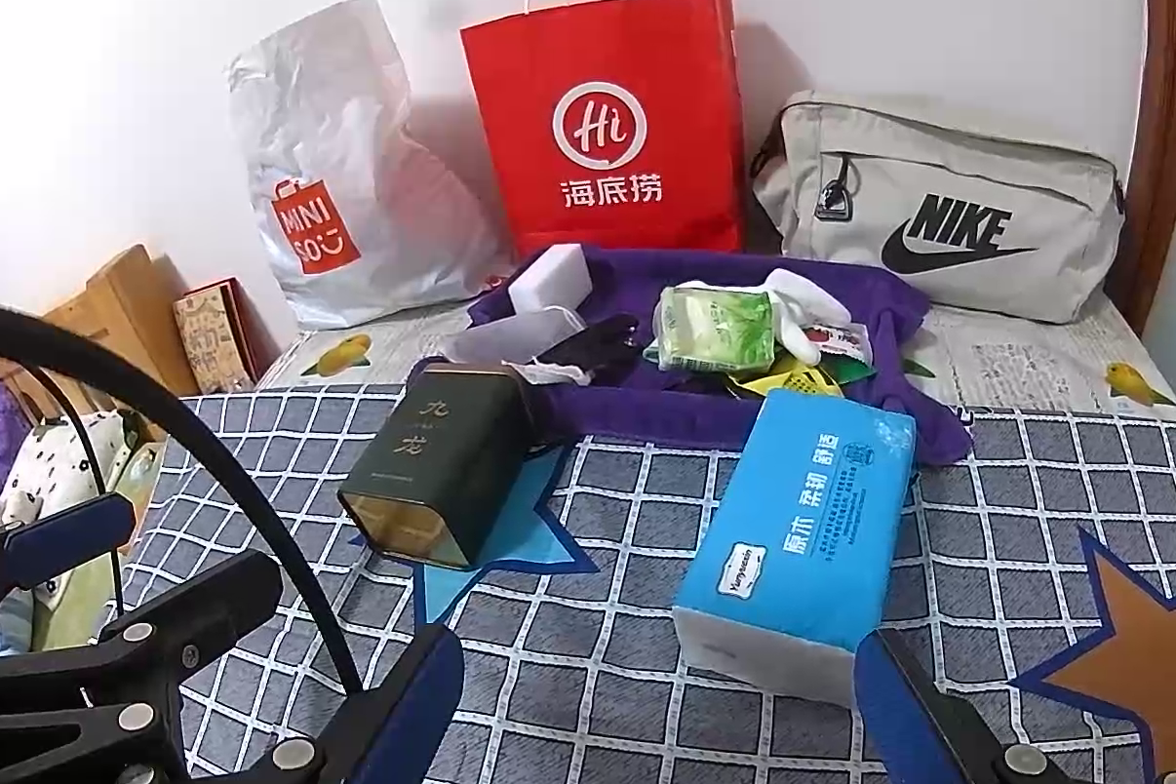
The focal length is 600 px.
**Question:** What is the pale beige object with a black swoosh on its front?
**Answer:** It is a Nike bag.

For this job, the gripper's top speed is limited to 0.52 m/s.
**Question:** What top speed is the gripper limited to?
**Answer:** 0.52 m/s

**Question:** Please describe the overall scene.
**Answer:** Several bags lean against a white wall behind a surface covered with a checked grey and white cloth. A purple cloth in the middle holds a mix of small items, with a dark box and a blue pack in front of it. Black and blue gripper parts show along the lower edge.

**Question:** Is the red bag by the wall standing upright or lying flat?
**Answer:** Standing upright

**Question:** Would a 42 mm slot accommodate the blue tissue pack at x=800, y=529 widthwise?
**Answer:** no

